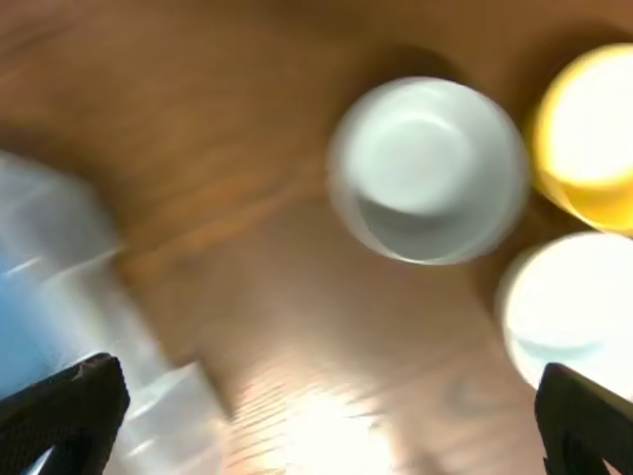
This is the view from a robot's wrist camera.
**Question:** What lateral offset do the fingertips have to make up to be aligned with the yellow bowl seen at (628,133)?
[A] right: 0.229 m
[B] left: 0.229 m
**Answer:** A

**Question:** How far forward must the end effector still travel before its fingertips draw level with the yellow bowl seen at (628,133)?
[A] 0.258 m
[B] 0.157 m
**Answer:** A

**Question:** How much do I need to move up or down, in my own frame, to center the gripper on the yellow bowl seen at (628,133)?
**Answer:** up: 0.008 m

